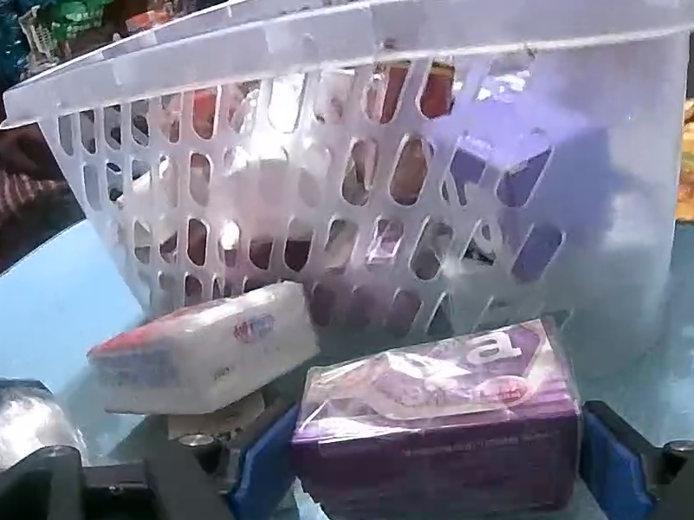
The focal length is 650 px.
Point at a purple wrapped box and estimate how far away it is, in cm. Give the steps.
Position in the image: (442, 424)
Edges: (294, 438), (579, 412)
Apparent size = √((579 − 294)² + (438 − 412)²) = 286 px
Real size ≈ 5.3 cm
Distance from the camera = focal length × real size ÷ apparent size = 650 × 5.3 ÷ 286 = 12.0 cm
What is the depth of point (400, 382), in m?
0.128
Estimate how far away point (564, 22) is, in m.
0.133
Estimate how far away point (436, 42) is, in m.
0.144
